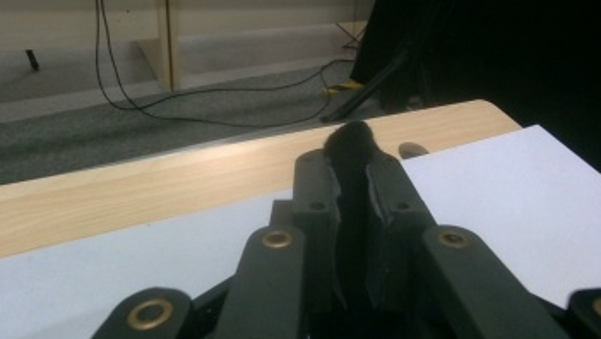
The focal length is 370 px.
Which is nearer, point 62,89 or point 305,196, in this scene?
point 305,196

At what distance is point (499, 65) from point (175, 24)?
3.929 feet

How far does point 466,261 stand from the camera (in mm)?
64

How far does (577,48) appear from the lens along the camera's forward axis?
43.35 inches

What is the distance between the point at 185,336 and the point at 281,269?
0.02m

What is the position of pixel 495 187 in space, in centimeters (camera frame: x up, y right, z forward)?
(-2.3, 24.9, 46.8)

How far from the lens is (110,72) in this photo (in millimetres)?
1548

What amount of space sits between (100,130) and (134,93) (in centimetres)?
24.5

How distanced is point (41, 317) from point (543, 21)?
4.732ft

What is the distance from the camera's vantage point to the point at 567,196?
0.48 meters

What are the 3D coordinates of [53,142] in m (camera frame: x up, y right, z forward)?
(0.088, -0.814, 1.237)

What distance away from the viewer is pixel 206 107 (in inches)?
59.64

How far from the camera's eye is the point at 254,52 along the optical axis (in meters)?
1.87

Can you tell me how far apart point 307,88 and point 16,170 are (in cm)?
114.9

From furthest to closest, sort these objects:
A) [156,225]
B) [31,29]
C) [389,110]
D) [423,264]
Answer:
1. [389,110]
2. [31,29]
3. [156,225]
4. [423,264]

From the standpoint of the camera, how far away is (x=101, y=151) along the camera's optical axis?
125.4 centimetres

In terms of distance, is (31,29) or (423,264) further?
(31,29)

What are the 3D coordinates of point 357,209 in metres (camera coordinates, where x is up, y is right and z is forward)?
(-0.010, 0.015, 0.097)

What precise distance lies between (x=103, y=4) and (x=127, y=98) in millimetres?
376

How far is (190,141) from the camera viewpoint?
53.89 inches

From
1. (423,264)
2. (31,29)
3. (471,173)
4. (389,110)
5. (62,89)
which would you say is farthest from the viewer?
(389,110)

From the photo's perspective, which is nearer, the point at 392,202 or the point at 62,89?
the point at 392,202

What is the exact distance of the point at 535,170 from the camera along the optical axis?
509mm
